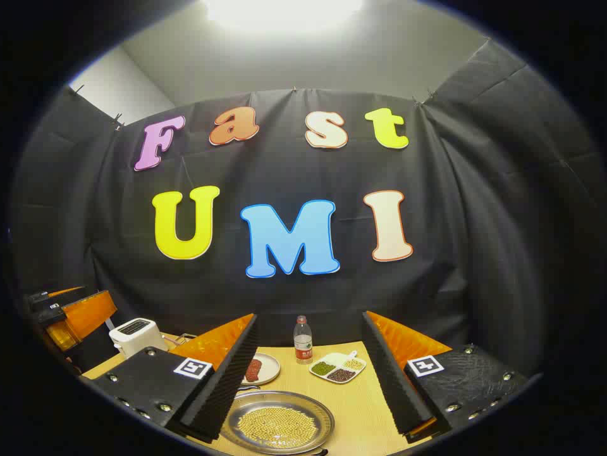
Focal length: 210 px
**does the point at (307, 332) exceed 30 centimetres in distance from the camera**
yes

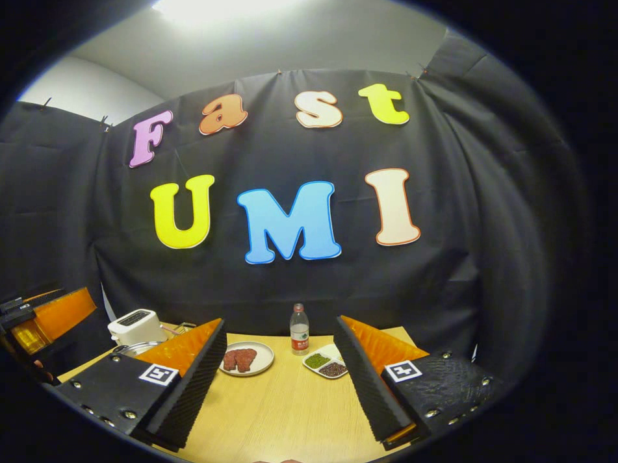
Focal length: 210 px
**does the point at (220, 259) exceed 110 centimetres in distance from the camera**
no

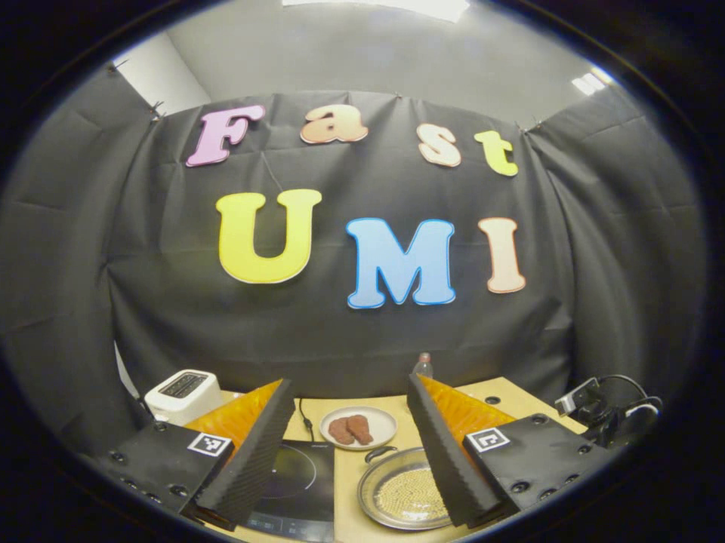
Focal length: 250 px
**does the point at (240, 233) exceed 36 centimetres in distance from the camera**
yes

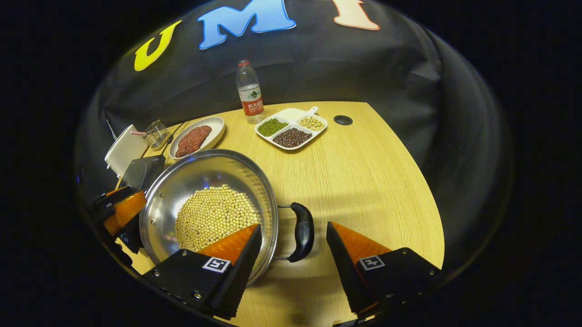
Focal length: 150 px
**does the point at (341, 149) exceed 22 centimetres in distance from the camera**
yes

